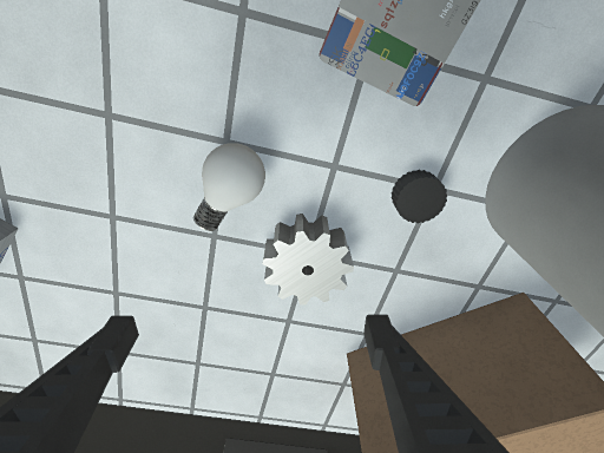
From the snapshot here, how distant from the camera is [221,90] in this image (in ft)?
0.515

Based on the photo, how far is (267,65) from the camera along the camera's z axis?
0.152 metres

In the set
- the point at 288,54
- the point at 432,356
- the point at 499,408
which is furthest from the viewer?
the point at 432,356

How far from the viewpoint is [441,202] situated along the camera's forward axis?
0.175 m

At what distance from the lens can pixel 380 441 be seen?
187 millimetres

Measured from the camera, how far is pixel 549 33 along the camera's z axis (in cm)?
14.7

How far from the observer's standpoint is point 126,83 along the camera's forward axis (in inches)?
6.10

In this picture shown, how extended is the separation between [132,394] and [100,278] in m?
0.116

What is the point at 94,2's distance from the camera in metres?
0.140

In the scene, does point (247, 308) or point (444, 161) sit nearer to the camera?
point (444, 161)

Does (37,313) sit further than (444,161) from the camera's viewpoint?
Yes

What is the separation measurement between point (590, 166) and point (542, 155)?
0.025 m

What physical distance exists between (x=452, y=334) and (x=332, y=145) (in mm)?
147

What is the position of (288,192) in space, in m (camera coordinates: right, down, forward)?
(-0.007, -0.018, 0.183)

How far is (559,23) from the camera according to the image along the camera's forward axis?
0.146 m

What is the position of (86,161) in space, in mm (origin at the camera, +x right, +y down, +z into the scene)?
(-111, -34, 173)

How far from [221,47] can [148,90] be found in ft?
0.132
